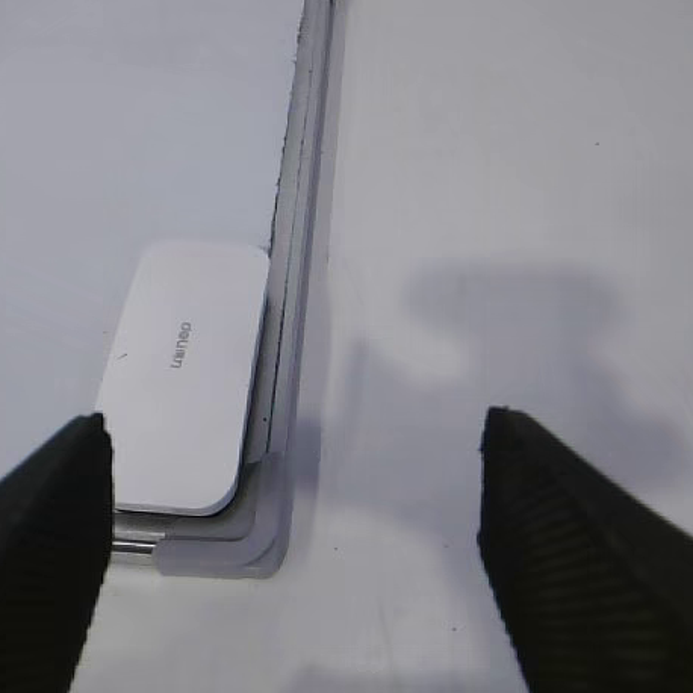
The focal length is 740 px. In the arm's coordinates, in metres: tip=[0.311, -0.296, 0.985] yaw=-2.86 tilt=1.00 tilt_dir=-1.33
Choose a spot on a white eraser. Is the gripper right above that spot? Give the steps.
White eraser: pixel (173, 397)
Spot straight below the gripper: (254, 642)
Gap right in the image ≈ -0.035 m
Gap up in the image ≈ 0.084 m
Image right, in the arm's axes = (cos(yaw), sin(yaw)) = (cos(-2.86), sin(-2.86)) = (-0.961, -0.278)
Image up, in the arm's axes = (-sin(yaw), cos(yaw)) = (0.278, -0.961)
Move = gap right · image right + gap up · image up = -0.035 · (-0.961, -0.278) + 0.084 · (0.278, -0.961) = (0.057, -0.071) m
New position = tip + move = (0.311, -0.296) + (0.057, -0.071) = (0.368, -0.367) m
Distance to move = √(0.057² + (-0.071)²) = 0.091 m
Lined up (within 0.02 m)? 0.091 ≥ 0.02, so no
